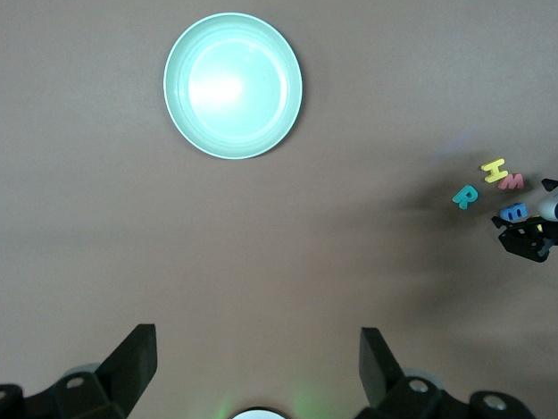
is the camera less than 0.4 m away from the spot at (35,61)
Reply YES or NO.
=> NO.
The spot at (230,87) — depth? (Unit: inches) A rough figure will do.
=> About 20 in.
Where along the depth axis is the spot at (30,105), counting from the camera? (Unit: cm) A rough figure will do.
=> About 54 cm.
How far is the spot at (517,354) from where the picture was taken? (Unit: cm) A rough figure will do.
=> About 62 cm.
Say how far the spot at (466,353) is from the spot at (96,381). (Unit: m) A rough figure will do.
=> About 0.69 m.
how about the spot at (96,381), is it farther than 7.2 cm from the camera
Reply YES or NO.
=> YES.
